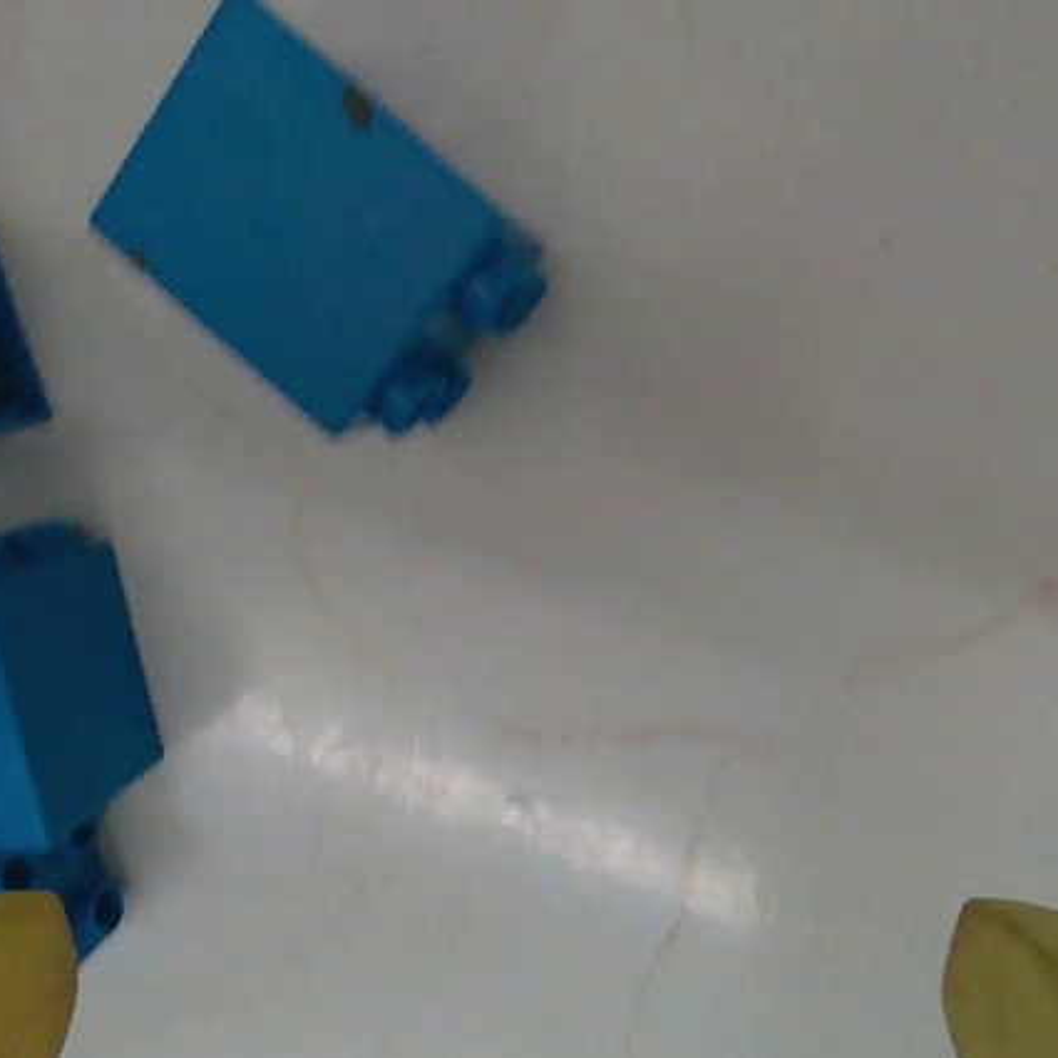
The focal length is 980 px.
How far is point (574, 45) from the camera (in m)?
0.125
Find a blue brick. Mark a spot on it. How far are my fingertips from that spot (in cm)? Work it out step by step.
Where the fingertips would meet: pixel (511, 945), depth ~ 9.4 cm
Blue brick: pixel (279, 199), depth ~ 10.6 cm
Forward = object depth - fingertip depth = 10.6 - 9.4 = 1.2 cm
Right of the fingertips ~ -2.5 cm
Down from the fingertips ~ -7.7 cm
Total distance = sqrt(forward**2 + right**2 + down**2) = sqrt(1.2**2 + (-2.5)**2 + (-7.7)**2) = 8.2 cm
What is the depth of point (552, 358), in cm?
13.6
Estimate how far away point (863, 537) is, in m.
0.133
